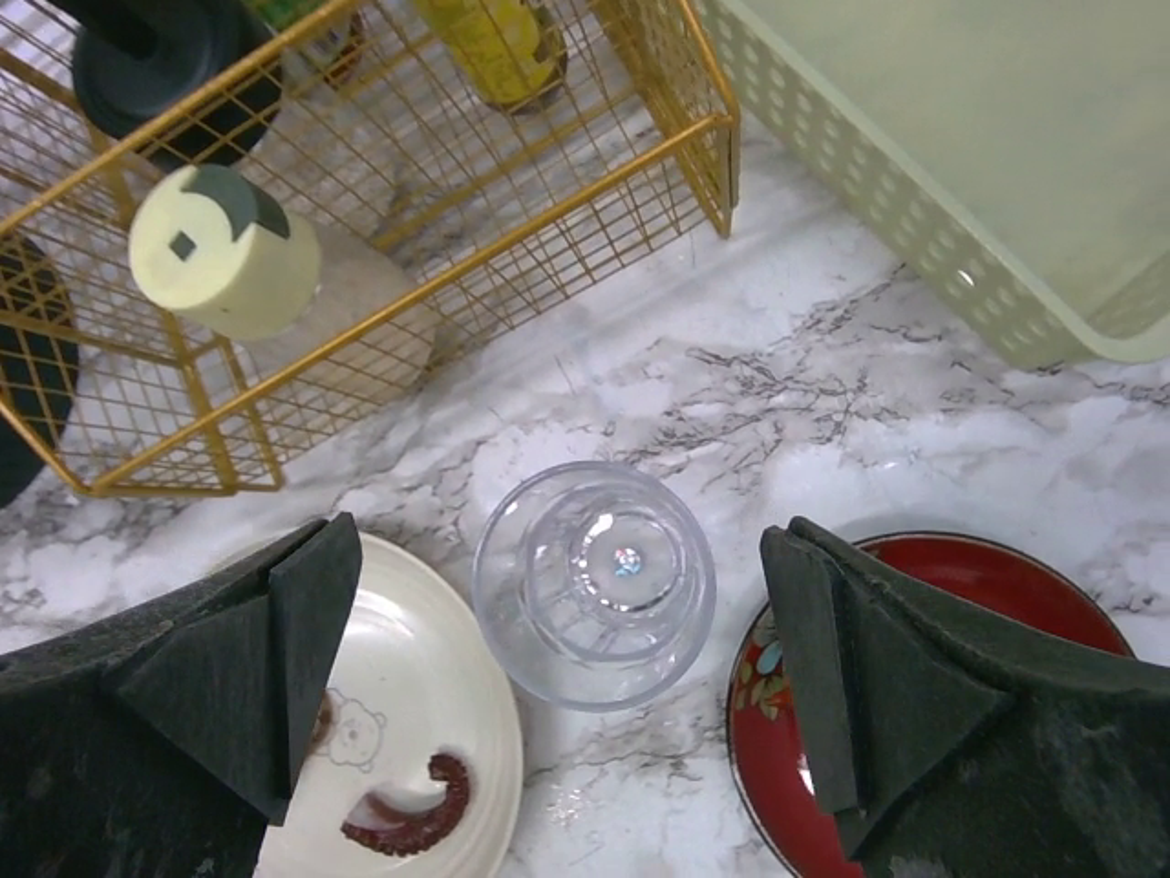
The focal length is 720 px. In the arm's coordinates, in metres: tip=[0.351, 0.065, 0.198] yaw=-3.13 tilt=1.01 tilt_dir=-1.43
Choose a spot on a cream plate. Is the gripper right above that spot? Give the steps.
Cream plate: at (412, 732)
Where the gripper would land: (667, 534)
Error right in the image ≈ -0.123 m
Error up in the image ≈ -0.092 m
Image right, in the arm's axes = (cos(yaw), sin(yaw)) = (cos(-3.13), sin(-3.13)) = (-1.000, -0.012)
Image up, in the arm's axes = (-sin(yaw), cos(yaw)) = (0.012, -1.000)
Move = error right × image right + error up × image up = -0.123 × (-1.000, -0.012) + (-0.092) × (0.012, -1.000) = (0.122, 0.093) m
Target = tip + move = (0.351, 0.065) + (0.122, 0.093) = (0.473, 0.158) m
Length of the move = √(0.122² + 0.093²) = 0.153 m
Lined up (within 0.02 m)? 0.153 ≥ 0.02, so no
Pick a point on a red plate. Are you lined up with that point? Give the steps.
Red plate: at (1024, 577)
Where the gripper would land: (667, 534)
Error right in the image ≈ 0.141 m
Error up in the image ≈ -0.020 m
Image right, in the arm's axes = (cos(yaw), sin(yaw)) = (cos(-3.13), sin(-3.13)) = (-1.000, -0.012)
Image up, in the arm's axes = (-sin(yaw), cos(yaw)) = (0.012, -1.000)
Move = error right × image right + error up × image up = 0.141 × (-1.000, -0.012) + (-0.020) × (0.012, -1.000) = (-0.141, 0.018) m
Target = tip + move = (0.351, 0.065) + (-0.141, 0.018) = (0.210, 0.083) m
Length of the move = √((-0.141)² + 0.018²) = 0.142 m
Lined up (within 0.02 m)? 0.142 ≥ 0.02, so no
